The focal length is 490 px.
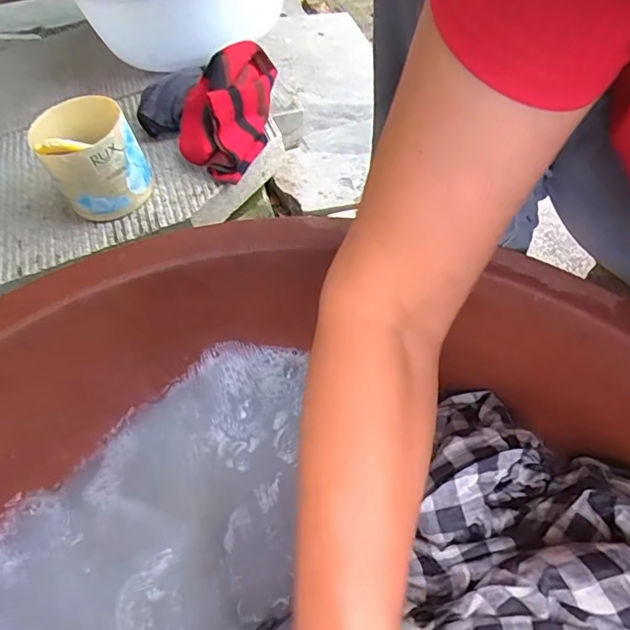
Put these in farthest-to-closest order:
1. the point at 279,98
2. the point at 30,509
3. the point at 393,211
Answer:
the point at 279,98, the point at 30,509, the point at 393,211

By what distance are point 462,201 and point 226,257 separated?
0.760ft

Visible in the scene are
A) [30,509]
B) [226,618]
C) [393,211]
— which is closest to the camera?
[393,211]

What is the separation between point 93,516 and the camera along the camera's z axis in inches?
15.41

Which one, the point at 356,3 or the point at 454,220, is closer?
the point at 454,220

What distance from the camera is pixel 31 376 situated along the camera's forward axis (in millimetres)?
377

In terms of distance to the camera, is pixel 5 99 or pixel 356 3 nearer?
pixel 5 99

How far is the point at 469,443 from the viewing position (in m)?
0.364

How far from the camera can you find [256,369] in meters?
0.458

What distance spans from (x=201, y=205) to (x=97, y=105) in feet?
0.511

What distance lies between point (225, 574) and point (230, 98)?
469mm

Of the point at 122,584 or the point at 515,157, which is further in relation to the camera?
the point at 122,584

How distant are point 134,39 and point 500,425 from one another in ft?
2.323

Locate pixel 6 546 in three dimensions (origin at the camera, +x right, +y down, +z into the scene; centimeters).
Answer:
(-24.0, 18.0, 37.9)

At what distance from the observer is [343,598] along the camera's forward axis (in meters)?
0.219

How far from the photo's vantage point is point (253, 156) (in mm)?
590

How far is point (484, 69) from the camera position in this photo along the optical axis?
180 mm

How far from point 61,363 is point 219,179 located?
0.288 m

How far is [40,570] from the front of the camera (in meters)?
0.371

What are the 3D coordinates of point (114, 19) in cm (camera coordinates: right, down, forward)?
(-26.7, -39.3, 64.8)

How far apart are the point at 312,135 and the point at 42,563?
66.4cm

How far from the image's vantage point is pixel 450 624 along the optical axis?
31.0 cm

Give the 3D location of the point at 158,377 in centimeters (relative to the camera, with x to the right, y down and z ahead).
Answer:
(-14.2, 5.7, 44.3)
